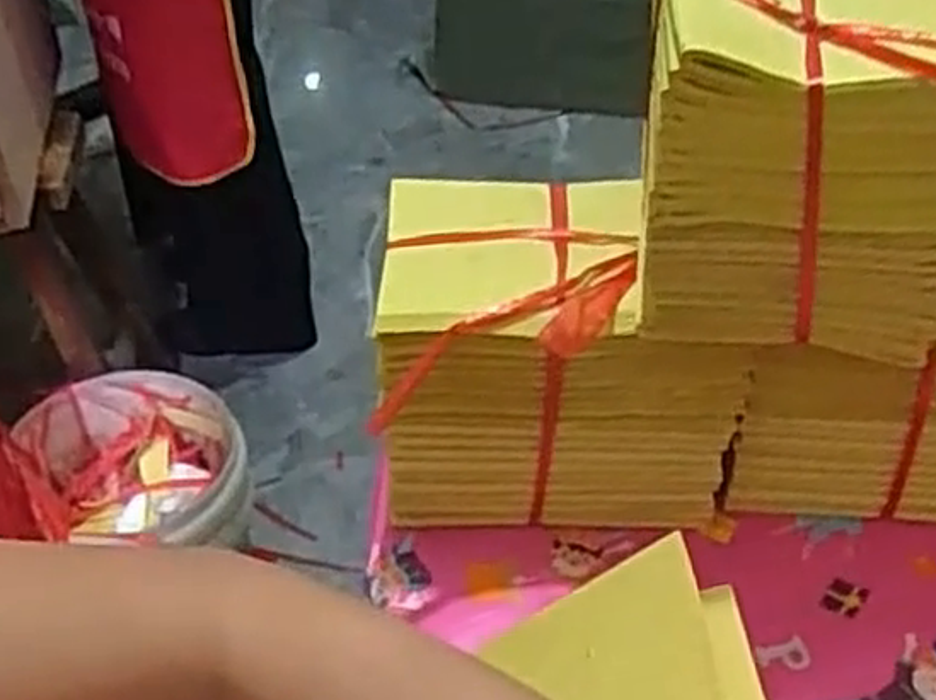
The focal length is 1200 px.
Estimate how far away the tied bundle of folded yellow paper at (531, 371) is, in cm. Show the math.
Edges: (375, 352), (752, 352)
True span ≈ 18.4 cm
Span in the image = 752 - 375 = 377 px
Distance = focal length × true span / span in the image = 1200 × 18.4 / 377 = 58.6 cm
